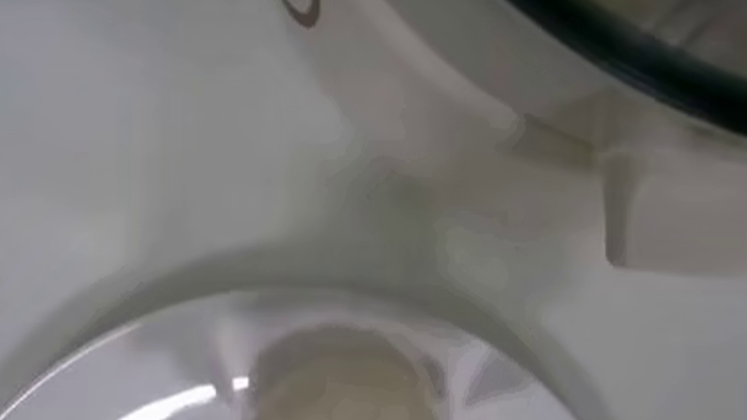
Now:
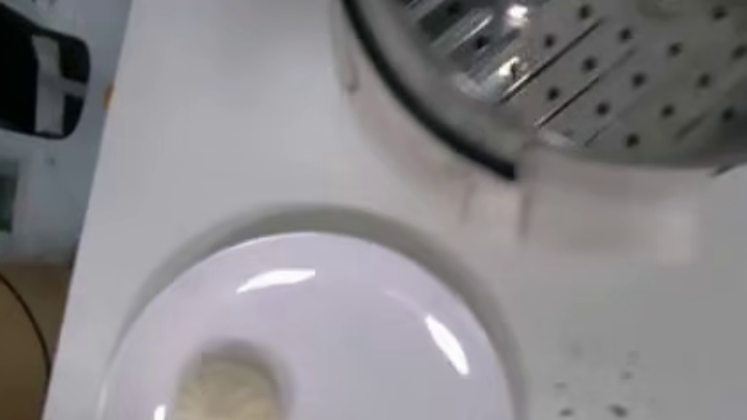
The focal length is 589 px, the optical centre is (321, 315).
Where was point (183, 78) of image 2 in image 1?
[0, 38]
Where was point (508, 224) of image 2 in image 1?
[585, 239]
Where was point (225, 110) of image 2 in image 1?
[83, 88]
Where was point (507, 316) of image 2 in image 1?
[601, 392]
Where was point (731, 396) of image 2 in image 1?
out of view
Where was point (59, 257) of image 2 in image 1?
out of view
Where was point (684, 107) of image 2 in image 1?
out of view
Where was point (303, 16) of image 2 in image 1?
out of view
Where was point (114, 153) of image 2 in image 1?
out of view
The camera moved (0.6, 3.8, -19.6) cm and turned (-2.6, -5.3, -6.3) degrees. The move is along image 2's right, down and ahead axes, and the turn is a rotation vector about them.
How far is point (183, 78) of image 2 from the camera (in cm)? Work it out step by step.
Same point in image 1: (0, 38)
Lens distortion: small
With the camera's turn undone = (0, 38) rotated by (2.6, 5.3, 6.3) degrees = (93, -13)
Parallax in y = -13 - 78 = -91 px
Pixels from centre = -13 - 315 = -328 px
Depth = (focal length * move down - pixels from centre * move ahead) / parallax = (589 * 3.8 - (-328) * (-19.6)) / (-91) = (2238.2 - 6428.8) / (-91) = -4190.6 / (-91) = 46.1 cm
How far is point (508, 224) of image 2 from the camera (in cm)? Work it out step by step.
Same point in image 1: (585, 239)
Lens distortion: small
With the camera's turn undone = (585, 239) rotated by (2.6, 5.3, 6.3) degrees = (664, 242)
Parallax in x = 664 - 508 = 156 px
Pixels from centre = 664 - 321 = 343 px
Depth = (focal length * move right - pixels from centre * move ahead) / parallax = (589 * 0.6 - 343 * (-19.6)) / 156 = (353.4 - (-6722.8)) / 156 = 7076.2 / 156 = 45.4 cm
